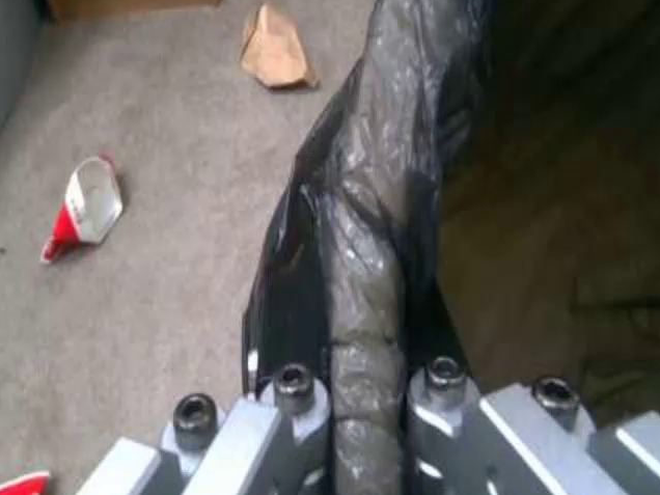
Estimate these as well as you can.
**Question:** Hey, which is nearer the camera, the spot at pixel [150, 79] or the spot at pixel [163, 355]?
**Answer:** The spot at pixel [163, 355]

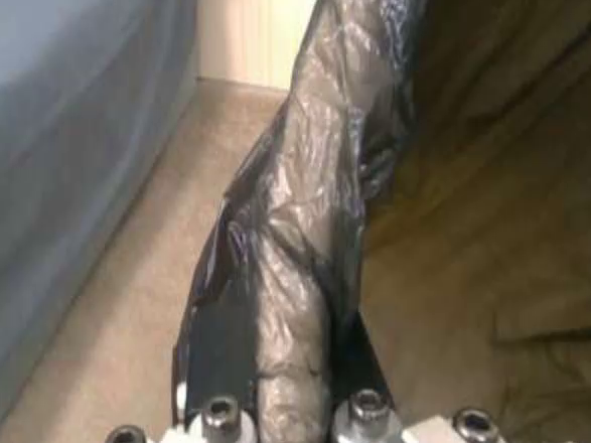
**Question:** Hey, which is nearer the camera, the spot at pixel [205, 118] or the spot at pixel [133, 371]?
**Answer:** The spot at pixel [133, 371]

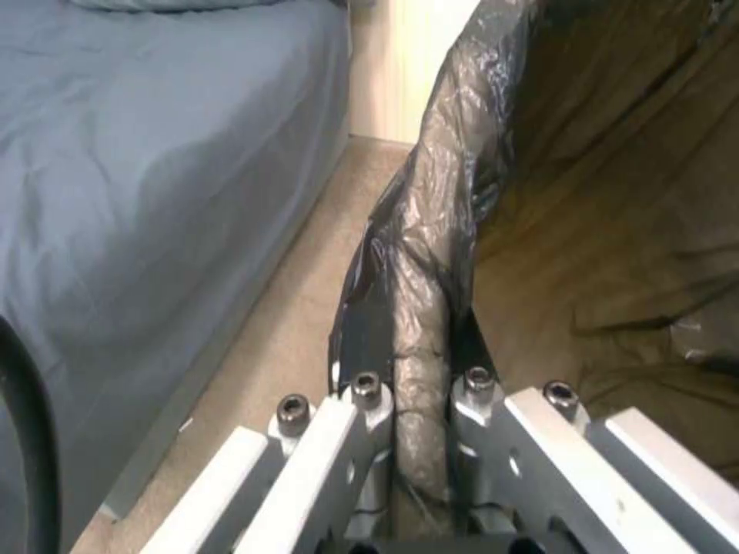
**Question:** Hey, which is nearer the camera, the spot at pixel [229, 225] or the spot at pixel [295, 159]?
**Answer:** The spot at pixel [229, 225]

